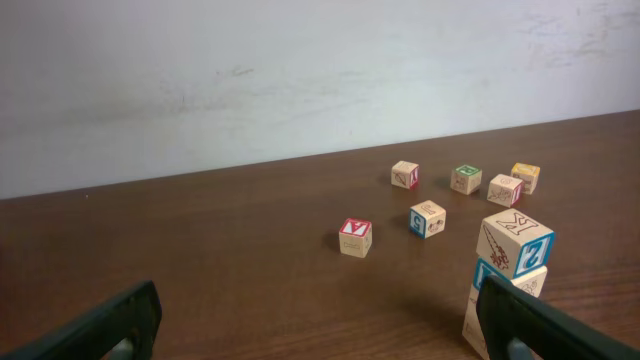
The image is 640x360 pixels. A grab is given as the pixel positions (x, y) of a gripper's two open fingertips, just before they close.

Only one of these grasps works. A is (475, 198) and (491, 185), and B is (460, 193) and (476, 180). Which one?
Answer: B

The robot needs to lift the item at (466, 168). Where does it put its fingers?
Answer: [[443, 182], [487, 187]]

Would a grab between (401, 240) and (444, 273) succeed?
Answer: No

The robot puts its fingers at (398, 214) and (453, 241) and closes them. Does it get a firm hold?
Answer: Yes

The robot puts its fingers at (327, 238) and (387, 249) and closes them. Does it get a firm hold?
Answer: Yes

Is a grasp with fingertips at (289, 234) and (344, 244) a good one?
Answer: No

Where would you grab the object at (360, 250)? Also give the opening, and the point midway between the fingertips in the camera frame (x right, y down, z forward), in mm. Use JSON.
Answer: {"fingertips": [[336, 239], [378, 248]], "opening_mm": 52, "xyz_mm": [42, 74, 382]}

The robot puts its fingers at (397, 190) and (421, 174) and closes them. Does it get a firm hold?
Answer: Yes

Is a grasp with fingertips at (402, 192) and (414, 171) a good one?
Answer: Yes

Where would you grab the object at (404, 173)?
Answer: [[389, 176], [420, 185]]

